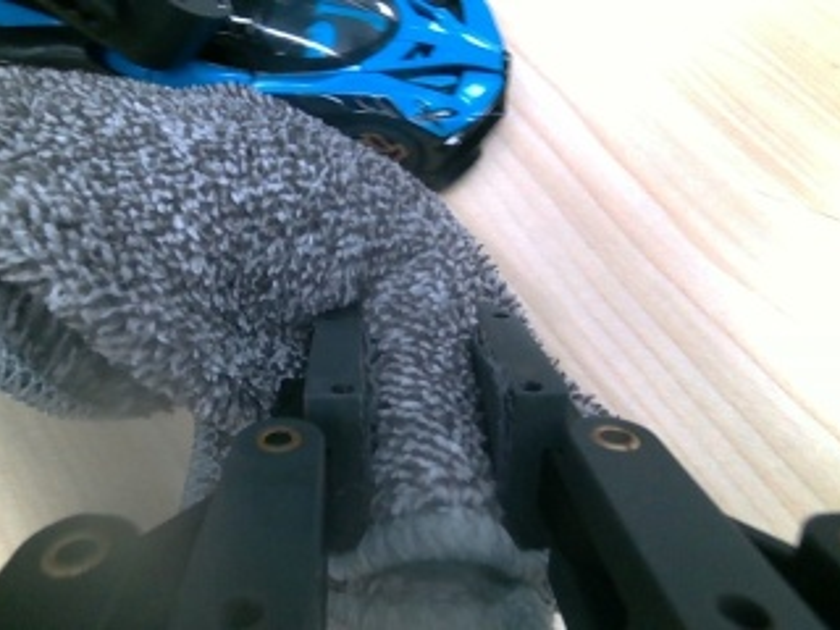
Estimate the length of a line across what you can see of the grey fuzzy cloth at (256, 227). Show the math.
True size: about 5.4 cm
Edge pixels: (139, 413), (322, 125)
Apparent size = sqrt((322 - 139)^2 + (413 - 125)^2) = 341 px
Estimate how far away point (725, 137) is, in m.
0.161
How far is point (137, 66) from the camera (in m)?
0.129
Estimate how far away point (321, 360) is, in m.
0.076
